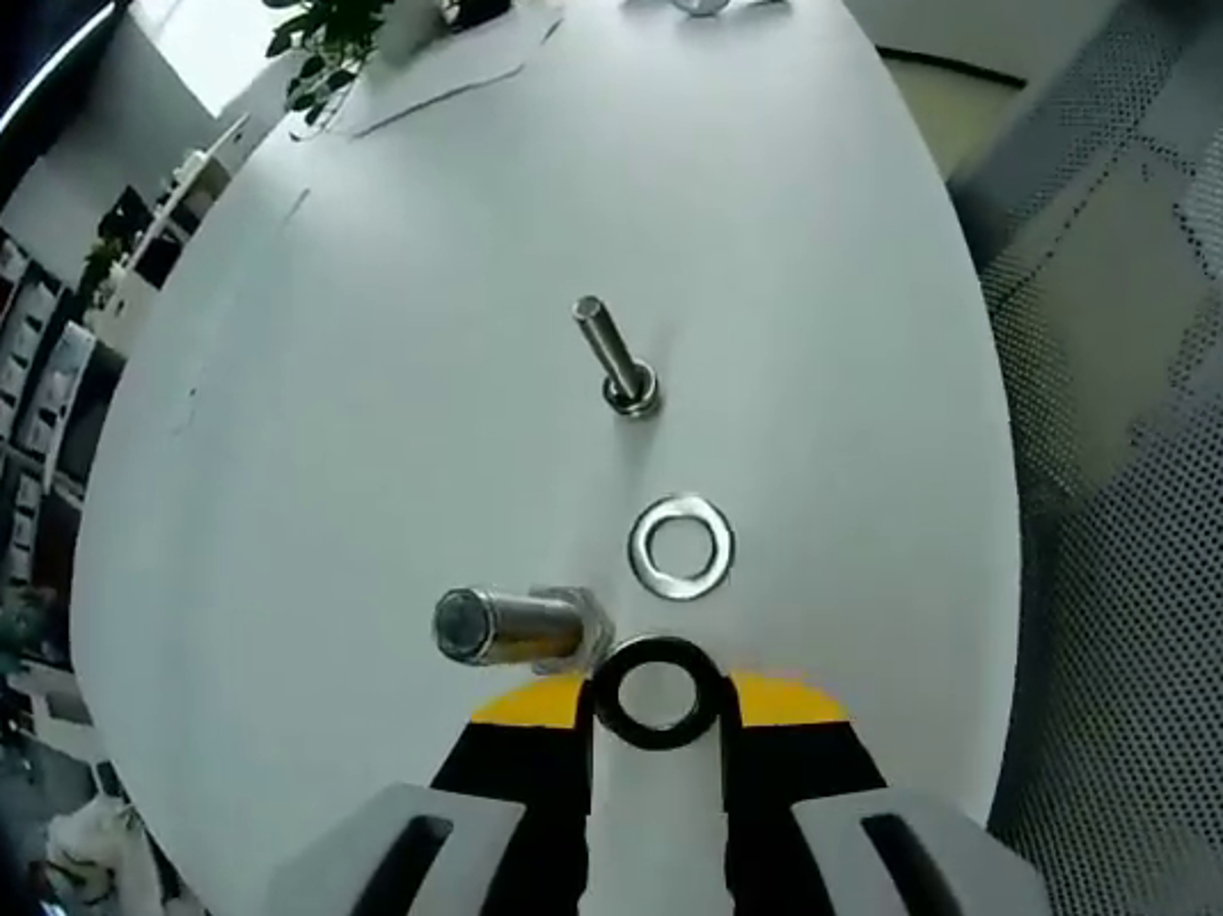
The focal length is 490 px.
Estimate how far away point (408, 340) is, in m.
0.232
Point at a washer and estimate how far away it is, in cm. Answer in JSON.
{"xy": [688, 504], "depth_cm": 16.8}
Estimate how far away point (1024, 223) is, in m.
0.165
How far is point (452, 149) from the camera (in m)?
0.302
